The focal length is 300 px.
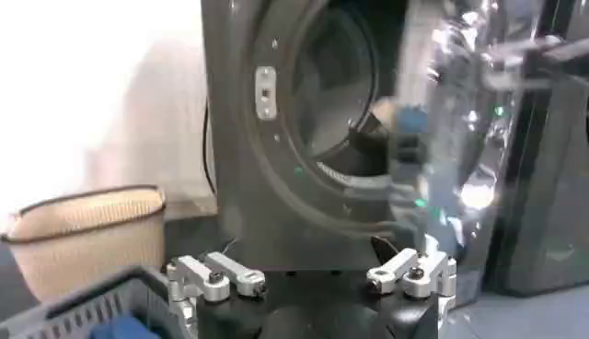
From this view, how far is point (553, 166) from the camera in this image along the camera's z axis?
755 mm

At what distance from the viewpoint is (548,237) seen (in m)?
0.819

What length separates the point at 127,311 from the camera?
559 millimetres

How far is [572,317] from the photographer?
82.4 cm

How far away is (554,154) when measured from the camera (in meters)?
0.745

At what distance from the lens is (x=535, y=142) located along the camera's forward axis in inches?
29.88

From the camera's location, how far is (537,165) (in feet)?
2.539

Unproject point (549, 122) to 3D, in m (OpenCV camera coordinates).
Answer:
(0.616, -0.124, 0.729)

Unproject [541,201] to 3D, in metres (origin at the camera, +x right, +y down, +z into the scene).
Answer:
(0.649, 0.073, 0.794)

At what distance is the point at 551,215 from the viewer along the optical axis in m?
0.797

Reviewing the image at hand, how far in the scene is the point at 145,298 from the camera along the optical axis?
0.574 meters
